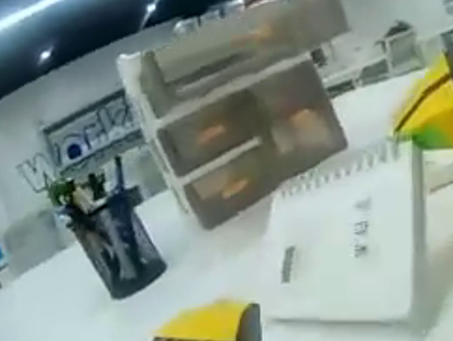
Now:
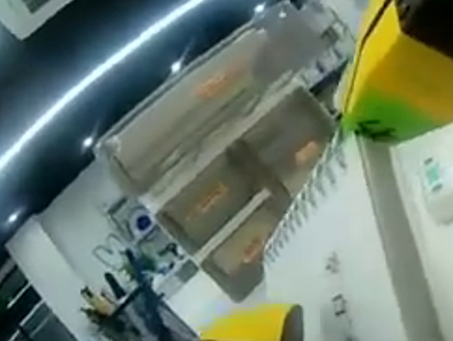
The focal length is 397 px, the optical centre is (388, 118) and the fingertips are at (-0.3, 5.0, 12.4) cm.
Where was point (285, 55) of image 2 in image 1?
[303, 32]
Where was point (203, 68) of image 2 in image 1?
[229, 19]
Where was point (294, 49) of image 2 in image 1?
[310, 30]
